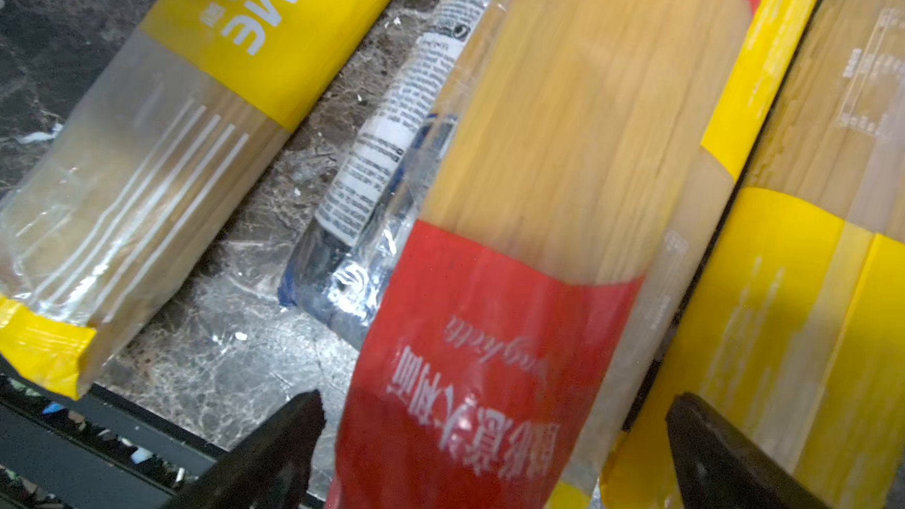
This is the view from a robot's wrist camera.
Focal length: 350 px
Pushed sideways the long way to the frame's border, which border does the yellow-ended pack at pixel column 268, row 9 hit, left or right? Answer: right
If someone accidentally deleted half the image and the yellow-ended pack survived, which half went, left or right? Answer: right
